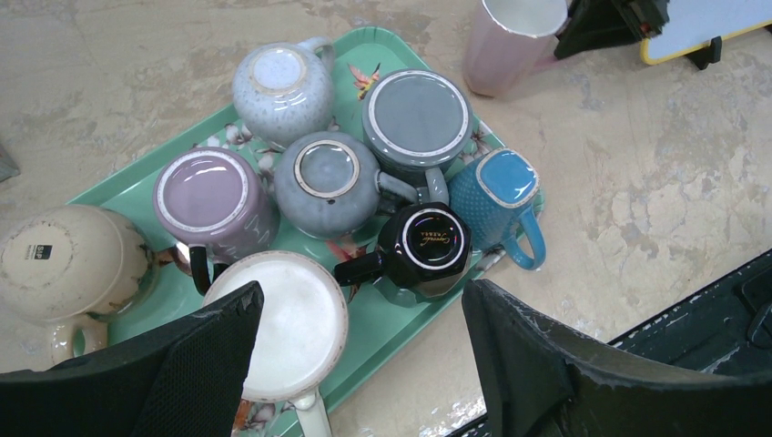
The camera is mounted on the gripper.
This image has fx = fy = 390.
the pink mug near (515, 26) side-to-side offset from the fingertips (mm; count left as positive): -136
nearer jaws the green tray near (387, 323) vs the blue mug near (494, 187): blue mug
the large grey mug near (416, 109) left/right from fingers (mm; use signs: + is left): -30
approach-axis distance from the jaw tips to the pink mug near (515, 26) (mm): 337
depth at the large grey mug near (416, 109) (mm): 356
